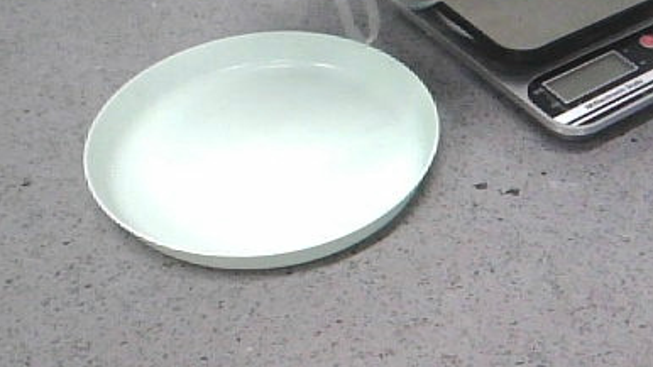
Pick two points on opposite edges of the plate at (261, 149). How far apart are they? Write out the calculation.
Actual span ≈ 18.0 cm
Opposite edges: (85, 150), (435, 150)
Span in the image = 435 − 85 = 350 px
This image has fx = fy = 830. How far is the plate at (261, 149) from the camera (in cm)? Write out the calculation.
Depth = focal length × actual span ÷ span in the image = 830 × 18.0 ÷ 350 = 42.7 cm
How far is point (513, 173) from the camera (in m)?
0.447
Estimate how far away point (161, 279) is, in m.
0.399
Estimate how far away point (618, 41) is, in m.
0.488
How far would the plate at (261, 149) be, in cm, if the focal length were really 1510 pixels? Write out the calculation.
Depth = focal length × actual span ÷ span in the image = 1510 × 18.0 ÷ 350 = 77.7 cm
